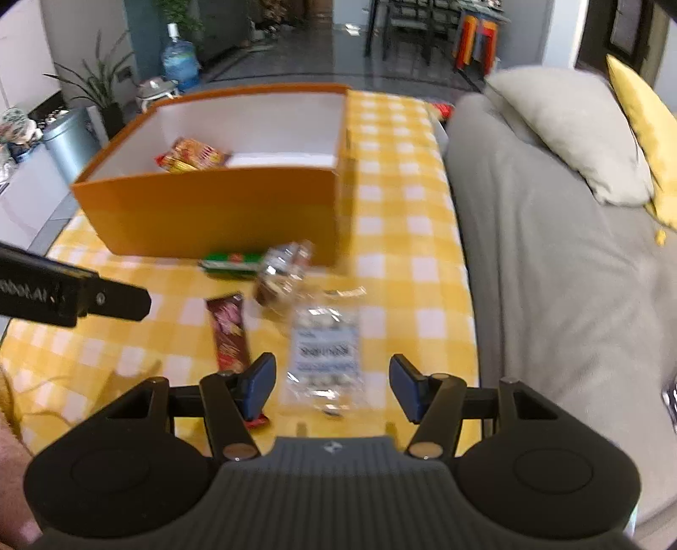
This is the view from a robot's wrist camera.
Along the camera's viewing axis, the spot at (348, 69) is 201.0 cm out.
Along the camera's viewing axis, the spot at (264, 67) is 212.2 cm out.
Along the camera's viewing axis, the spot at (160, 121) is 38.9 cm out.
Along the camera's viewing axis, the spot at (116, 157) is 31.3 cm out.
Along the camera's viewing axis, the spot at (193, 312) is 28.7 cm out.
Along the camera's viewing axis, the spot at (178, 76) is 178.9 cm out.
